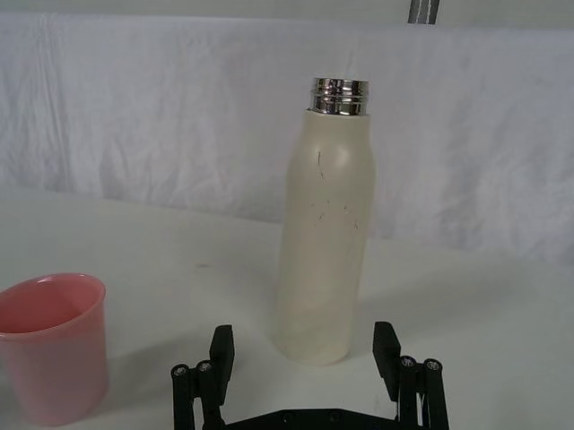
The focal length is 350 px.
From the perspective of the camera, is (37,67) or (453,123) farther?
(37,67)

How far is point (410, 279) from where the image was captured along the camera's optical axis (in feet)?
1.456

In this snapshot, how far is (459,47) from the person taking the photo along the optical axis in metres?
0.490

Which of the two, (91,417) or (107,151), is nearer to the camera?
(91,417)

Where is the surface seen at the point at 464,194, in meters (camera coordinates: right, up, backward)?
(0.282, 0.042, -0.568)

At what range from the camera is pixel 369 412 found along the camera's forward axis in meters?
0.258

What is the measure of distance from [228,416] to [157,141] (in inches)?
20.26

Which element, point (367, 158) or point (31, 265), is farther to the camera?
point (31, 265)

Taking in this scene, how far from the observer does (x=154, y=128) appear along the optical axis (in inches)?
24.64

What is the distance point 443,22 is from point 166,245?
0.631 metres

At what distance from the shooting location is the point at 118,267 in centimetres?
42.7

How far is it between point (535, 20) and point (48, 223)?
878 mm

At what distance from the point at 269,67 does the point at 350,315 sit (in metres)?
0.415

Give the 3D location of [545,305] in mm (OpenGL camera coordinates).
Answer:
(296, -99, -404)

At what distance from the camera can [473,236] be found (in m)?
0.591

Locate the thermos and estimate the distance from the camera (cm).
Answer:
(325,242), 26.1 cm

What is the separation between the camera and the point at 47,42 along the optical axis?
0.612 metres

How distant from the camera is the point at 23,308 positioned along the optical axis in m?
0.237
